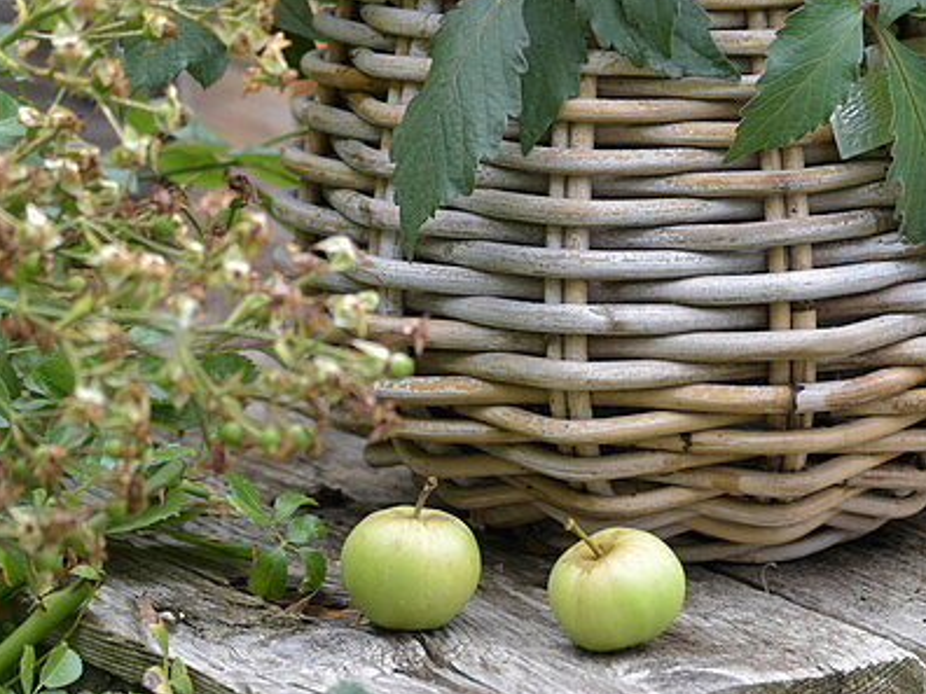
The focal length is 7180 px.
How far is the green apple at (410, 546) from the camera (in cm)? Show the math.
Edge pixels: (357, 609), (466, 524)
Physical size: about 4.7 cm
Apparent size = sqrt((466 - 357)^2 + (609 - 524)^2) = 138 px
Depth = focal length * physical size / apparent size = 7180 * 4.7 / 138 = 244.5 cm
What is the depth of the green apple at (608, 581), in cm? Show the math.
Edge pixels: (547, 589), (685, 589)
Physical size: about 4.6 cm
Apparent size = 685 - 547 = 138 px
Depth = focal length * physical size / apparent size = 7180 * 4.6 / 138 = 239.3 cm
